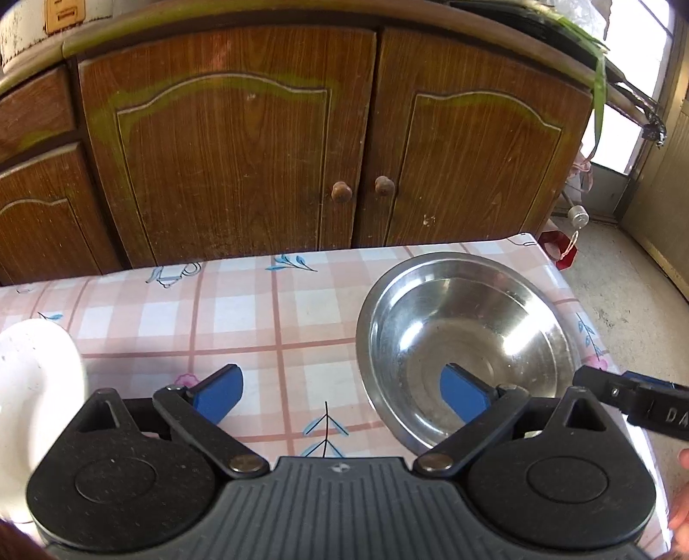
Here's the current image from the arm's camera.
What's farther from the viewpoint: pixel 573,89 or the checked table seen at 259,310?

pixel 573,89

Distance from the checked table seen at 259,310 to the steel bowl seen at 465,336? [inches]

6.4 in

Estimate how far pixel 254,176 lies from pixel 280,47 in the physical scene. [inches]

6.6 in

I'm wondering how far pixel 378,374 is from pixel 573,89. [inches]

19.6 in

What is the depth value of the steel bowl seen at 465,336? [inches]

9.2 in

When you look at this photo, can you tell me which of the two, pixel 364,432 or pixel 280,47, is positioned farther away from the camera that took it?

pixel 280,47

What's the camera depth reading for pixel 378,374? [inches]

6.9 in

